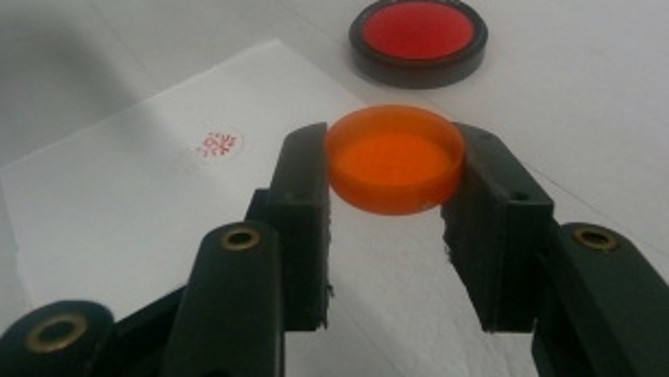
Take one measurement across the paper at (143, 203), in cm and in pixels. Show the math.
Physical span ≈ 14.9 cm
Edges: (20, 262), (358, 100)
Span in the image = √((358 − 20)² + (262 − 100)²) = 375 px
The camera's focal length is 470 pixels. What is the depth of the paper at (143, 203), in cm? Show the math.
Depth = focal length × physical span ÷ span in the image = 470 × 14.9 ÷ 375 = 18.7 cm
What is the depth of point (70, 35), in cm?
28.5
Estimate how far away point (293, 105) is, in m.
0.223
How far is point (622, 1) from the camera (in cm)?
26.5
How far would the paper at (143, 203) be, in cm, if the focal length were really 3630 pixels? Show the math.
Depth = focal length × physical span ÷ span in the image = 3630 × 14.9 ÷ 375 = 144.2 cm
